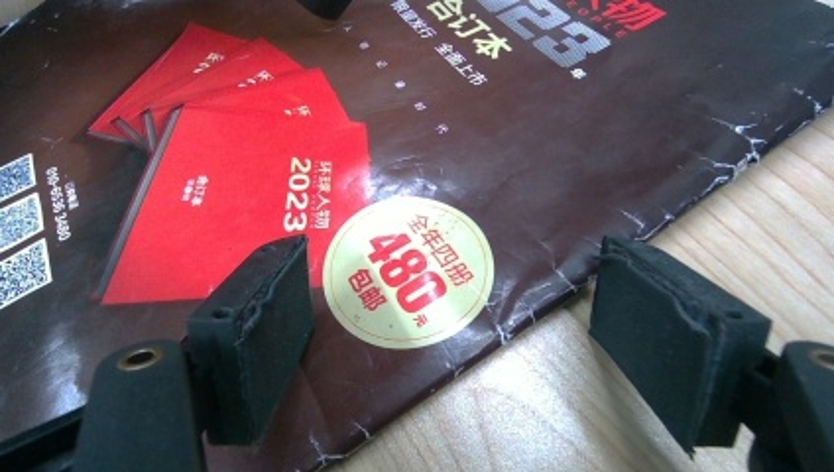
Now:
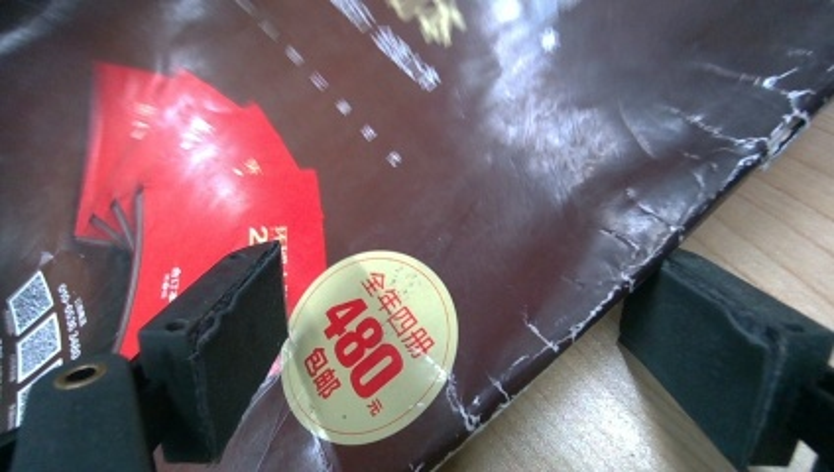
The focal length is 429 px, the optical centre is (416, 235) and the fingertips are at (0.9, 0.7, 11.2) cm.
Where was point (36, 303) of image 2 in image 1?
[14, 181]
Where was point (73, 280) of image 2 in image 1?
[69, 166]
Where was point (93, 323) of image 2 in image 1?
[87, 208]
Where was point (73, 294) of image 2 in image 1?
[64, 177]
